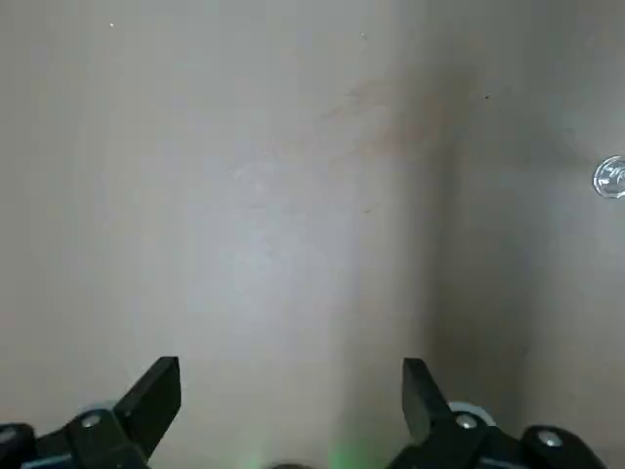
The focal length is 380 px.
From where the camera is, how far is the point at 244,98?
545 millimetres

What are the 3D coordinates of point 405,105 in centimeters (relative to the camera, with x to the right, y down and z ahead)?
(12.9, -19.0, 53.3)

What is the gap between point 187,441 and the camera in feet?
2.27

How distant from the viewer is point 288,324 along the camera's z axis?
623 millimetres

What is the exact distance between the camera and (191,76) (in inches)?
21.35

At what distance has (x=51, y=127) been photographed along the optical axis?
573mm

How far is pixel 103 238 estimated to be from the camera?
24.00 inches

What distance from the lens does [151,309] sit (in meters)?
0.63

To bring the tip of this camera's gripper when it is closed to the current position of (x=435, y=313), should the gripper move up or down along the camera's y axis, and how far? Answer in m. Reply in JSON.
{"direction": "down", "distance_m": 0.066}

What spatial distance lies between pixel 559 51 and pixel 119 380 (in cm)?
85.9

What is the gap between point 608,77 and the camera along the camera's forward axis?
0.51 m

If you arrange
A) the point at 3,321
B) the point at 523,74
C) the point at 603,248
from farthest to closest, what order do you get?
the point at 3,321
the point at 603,248
the point at 523,74

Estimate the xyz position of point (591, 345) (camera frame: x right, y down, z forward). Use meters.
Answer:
(0.441, 0.168, 0.597)

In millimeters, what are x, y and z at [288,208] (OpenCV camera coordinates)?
(-39, -48, 578)

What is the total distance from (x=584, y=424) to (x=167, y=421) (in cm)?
75.1

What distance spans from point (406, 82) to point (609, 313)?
47.3 cm

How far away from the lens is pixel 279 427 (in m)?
0.67

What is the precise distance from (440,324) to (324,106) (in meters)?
0.38

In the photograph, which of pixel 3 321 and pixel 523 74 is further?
pixel 3 321

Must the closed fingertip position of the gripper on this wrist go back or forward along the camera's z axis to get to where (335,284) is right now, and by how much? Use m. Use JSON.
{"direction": "forward", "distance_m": 0.445}

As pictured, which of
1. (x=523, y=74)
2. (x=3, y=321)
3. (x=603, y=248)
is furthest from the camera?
(x=3, y=321)

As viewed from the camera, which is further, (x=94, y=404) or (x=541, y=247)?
(x=94, y=404)

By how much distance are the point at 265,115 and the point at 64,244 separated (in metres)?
0.39

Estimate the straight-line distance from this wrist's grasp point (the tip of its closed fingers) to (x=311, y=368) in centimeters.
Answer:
51.1

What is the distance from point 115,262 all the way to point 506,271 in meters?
0.62

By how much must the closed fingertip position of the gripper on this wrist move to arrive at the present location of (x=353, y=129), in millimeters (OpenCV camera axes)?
(64, -210, 389)
